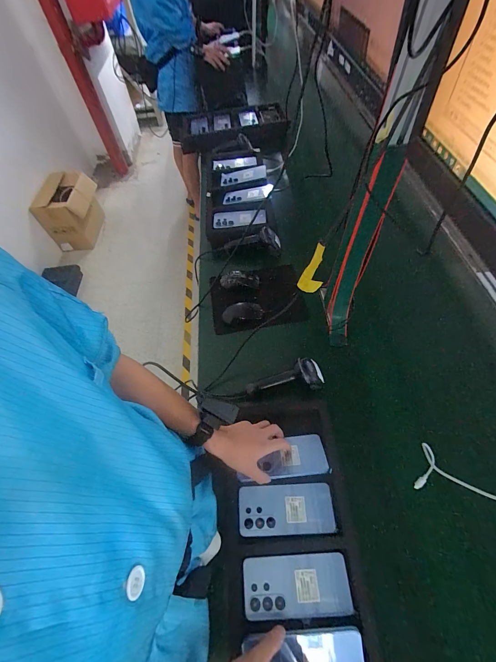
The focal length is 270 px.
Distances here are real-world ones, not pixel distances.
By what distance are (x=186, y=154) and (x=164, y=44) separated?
55.9 cm

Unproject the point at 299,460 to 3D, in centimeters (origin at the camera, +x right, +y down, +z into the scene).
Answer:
(9.9, 24.8, 52.2)

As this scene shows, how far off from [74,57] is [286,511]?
9.046ft

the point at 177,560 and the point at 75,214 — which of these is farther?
the point at 75,214

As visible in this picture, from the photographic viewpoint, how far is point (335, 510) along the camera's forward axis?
492mm

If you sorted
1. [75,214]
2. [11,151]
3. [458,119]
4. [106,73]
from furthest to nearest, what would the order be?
[106,73] → [75,214] → [11,151] → [458,119]

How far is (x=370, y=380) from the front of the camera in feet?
2.030

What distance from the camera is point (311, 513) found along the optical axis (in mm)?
491

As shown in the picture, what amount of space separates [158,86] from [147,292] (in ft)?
3.785

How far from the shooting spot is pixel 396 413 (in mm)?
575

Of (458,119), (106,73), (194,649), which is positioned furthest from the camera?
(106,73)

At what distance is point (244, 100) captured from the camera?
1.305 metres

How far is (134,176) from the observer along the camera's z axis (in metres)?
2.325

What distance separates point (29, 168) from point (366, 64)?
189.3 cm

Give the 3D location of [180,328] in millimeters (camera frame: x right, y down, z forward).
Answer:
(-374, -11, 1521)

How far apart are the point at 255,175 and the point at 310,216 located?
275 millimetres

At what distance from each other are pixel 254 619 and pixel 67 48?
9.495ft

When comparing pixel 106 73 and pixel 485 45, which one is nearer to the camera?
pixel 485 45

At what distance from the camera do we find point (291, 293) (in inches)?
29.23

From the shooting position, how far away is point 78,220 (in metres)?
1.775

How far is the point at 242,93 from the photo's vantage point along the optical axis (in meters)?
1.293

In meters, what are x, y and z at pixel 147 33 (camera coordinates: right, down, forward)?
(-0.497, -1.476, 1.355)
